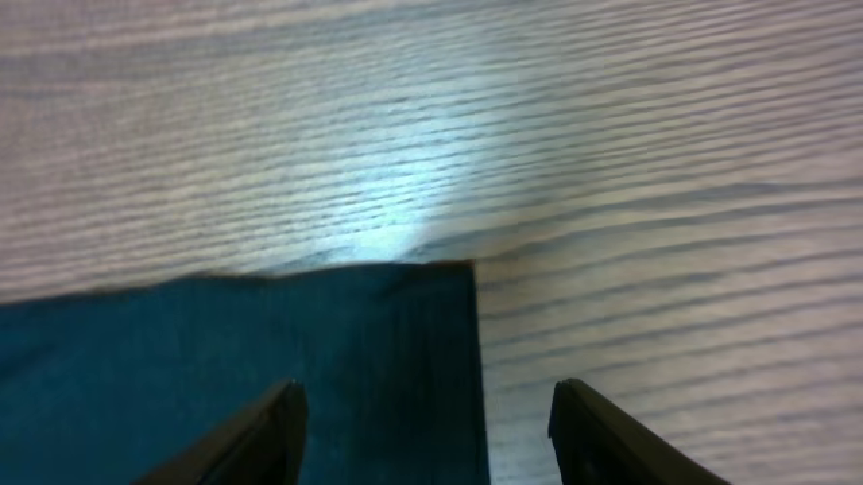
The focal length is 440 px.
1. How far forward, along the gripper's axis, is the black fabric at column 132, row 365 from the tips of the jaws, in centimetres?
about 7.0 cm
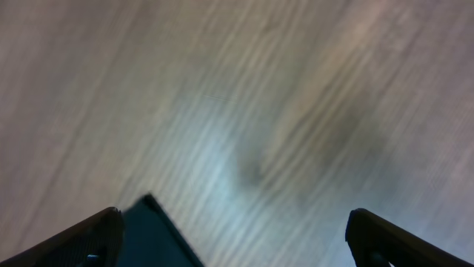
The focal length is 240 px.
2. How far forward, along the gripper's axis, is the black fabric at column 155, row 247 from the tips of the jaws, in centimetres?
about 11.4 cm
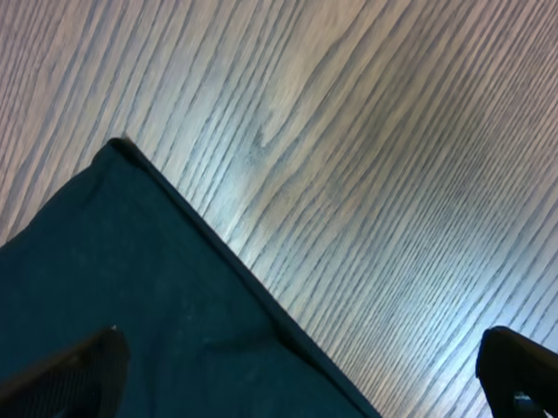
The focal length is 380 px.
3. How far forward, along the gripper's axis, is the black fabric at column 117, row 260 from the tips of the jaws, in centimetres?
about 12.4 cm
